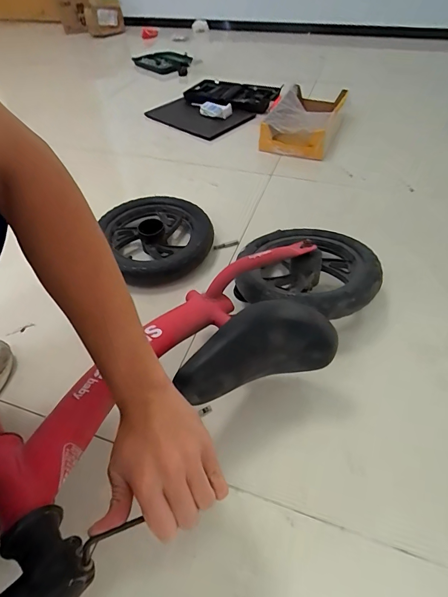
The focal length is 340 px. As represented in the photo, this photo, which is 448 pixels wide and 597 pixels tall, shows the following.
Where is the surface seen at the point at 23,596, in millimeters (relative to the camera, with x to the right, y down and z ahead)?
(-145, 215, 244)

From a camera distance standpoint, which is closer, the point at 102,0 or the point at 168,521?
the point at 168,521

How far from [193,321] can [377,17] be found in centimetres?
180.7

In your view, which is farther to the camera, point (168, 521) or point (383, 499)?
point (383, 499)

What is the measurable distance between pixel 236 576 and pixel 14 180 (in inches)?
18.74

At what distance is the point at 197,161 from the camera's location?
1.092 m

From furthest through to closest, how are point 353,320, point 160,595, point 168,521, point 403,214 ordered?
point 403,214
point 353,320
point 160,595
point 168,521

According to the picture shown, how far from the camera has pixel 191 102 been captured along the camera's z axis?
1.295 m

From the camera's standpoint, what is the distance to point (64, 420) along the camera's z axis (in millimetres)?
365

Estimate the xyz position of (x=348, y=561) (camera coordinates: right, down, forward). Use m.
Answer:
(0.147, 0.312, 0.403)

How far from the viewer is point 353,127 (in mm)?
1058

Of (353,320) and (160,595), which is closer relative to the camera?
(160,595)

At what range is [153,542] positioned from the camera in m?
0.416

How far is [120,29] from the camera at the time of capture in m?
2.015

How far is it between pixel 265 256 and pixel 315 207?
0.525 meters

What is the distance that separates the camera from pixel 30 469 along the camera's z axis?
32.7 cm

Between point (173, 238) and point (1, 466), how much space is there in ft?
1.946

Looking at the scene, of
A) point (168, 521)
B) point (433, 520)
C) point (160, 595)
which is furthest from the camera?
point (433, 520)

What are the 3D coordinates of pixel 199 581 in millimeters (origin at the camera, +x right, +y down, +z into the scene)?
(-29, 329, 395)

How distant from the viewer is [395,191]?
90.9 centimetres

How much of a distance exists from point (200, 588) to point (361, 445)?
0.908 ft

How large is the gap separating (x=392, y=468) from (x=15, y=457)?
0.466 m

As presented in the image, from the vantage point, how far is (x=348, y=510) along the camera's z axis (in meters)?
0.438
